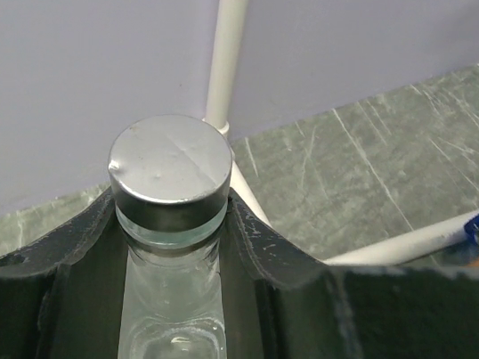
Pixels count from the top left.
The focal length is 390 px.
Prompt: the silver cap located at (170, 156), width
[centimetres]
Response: My estimate is 3.1 centimetres.

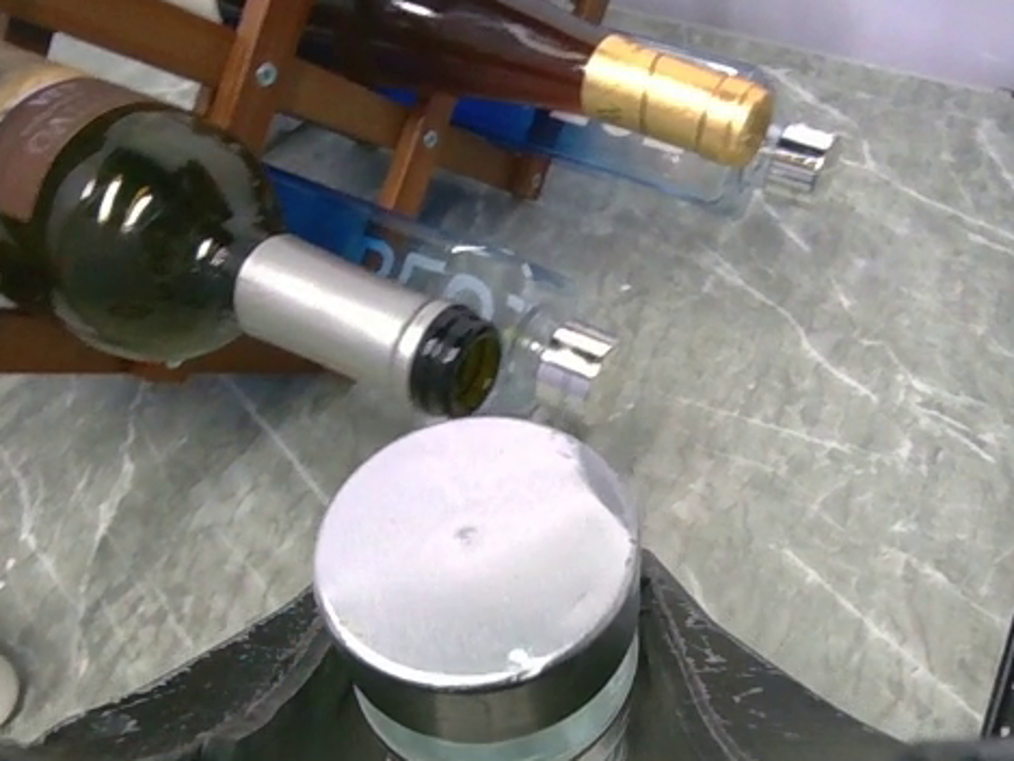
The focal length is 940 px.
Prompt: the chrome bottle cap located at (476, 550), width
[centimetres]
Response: My estimate is 3.1 centimetres.

